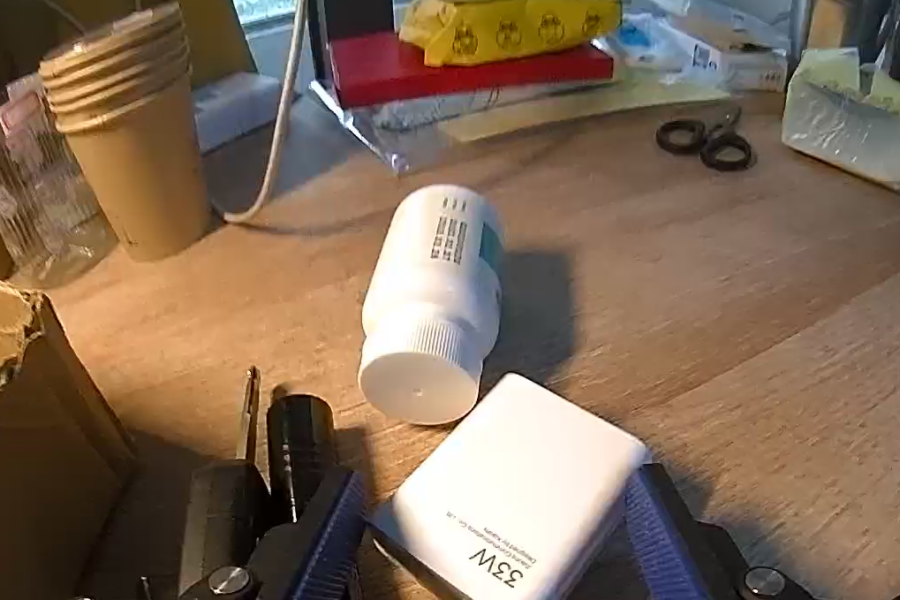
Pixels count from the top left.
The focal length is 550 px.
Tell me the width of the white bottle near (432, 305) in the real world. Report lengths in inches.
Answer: 1.6 in or so.
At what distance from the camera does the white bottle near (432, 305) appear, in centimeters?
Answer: 15.0 cm.
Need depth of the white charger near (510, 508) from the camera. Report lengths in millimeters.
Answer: Roughly 115 mm.
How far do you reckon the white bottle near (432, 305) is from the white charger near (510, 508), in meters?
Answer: It comes to 0.061 m.
